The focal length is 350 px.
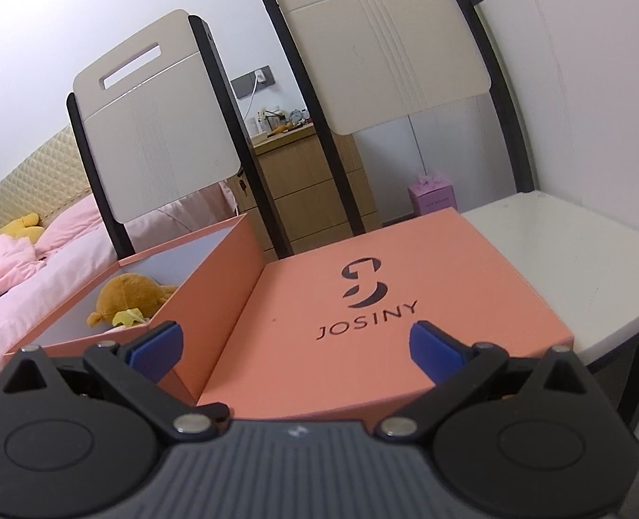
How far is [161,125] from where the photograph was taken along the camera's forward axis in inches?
21.37

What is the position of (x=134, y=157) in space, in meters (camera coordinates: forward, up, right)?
(0.565, 0.186, -0.341)

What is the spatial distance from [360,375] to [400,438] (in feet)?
0.671

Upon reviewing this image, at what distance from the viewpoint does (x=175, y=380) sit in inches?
10.78

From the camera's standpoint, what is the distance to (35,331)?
1.248 feet

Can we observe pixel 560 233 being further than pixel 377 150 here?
No

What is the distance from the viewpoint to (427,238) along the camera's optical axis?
434 mm

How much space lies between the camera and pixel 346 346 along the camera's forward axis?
0.957 feet

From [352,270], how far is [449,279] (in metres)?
0.130

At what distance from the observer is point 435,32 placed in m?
0.463

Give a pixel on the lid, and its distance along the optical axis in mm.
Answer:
[389, 304], 326 mm

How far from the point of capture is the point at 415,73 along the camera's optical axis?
48.7 centimetres

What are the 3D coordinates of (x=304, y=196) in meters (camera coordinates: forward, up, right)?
(1.050, 0.190, -0.046)

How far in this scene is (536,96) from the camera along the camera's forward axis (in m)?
0.422

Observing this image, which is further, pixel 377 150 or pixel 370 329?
pixel 377 150

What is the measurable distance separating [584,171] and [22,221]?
2.132 m

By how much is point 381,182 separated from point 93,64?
118.7 cm

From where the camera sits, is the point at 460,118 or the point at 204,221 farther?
the point at 204,221
